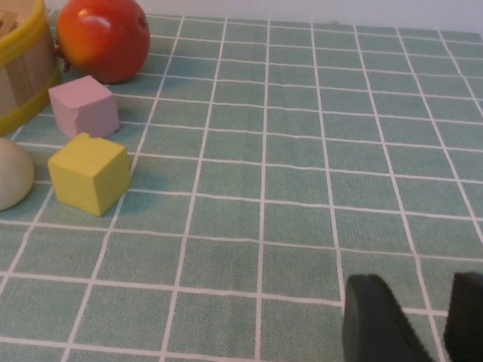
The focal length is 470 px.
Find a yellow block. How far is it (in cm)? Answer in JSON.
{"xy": [88, 165], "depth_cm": 29.1}
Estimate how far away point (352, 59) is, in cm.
48.2
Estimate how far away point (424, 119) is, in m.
0.409
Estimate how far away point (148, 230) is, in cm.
30.1
